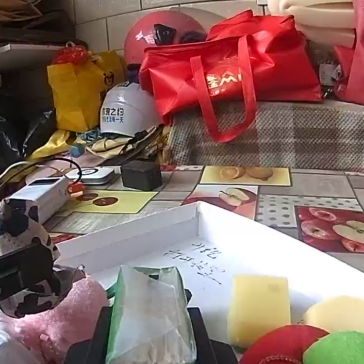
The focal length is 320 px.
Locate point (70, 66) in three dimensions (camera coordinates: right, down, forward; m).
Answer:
(-0.308, -0.344, 0.836)

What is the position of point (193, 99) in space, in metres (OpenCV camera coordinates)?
(0.028, -0.182, 0.688)

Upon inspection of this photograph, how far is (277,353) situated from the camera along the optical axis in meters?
0.134

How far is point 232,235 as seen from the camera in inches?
12.26

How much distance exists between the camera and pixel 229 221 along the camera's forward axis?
314 mm

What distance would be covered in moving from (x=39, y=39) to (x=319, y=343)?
40.62 inches

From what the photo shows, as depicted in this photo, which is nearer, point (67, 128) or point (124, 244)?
point (124, 244)

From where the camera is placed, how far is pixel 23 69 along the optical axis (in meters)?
1.067

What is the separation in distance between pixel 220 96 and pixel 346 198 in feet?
1.134

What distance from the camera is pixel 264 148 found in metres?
0.698

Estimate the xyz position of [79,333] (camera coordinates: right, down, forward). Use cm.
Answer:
(-6.2, 9.1, 17.0)

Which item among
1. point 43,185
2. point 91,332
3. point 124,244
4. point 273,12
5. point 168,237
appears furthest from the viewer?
point 273,12

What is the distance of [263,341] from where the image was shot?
0.147 m

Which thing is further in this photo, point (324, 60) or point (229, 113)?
point (324, 60)

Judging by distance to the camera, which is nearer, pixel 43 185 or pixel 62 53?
pixel 43 185

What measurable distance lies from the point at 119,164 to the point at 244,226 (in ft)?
1.759

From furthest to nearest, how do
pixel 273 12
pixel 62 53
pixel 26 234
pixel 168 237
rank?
1. pixel 62 53
2. pixel 273 12
3. pixel 168 237
4. pixel 26 234

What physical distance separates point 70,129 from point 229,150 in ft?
1.668

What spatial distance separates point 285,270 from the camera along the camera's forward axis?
0.831 feet

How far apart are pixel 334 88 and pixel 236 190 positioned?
47.3cm

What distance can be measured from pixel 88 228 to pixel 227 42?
1.707 feet

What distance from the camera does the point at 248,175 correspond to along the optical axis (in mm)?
553

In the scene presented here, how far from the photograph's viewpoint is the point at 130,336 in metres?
0.086
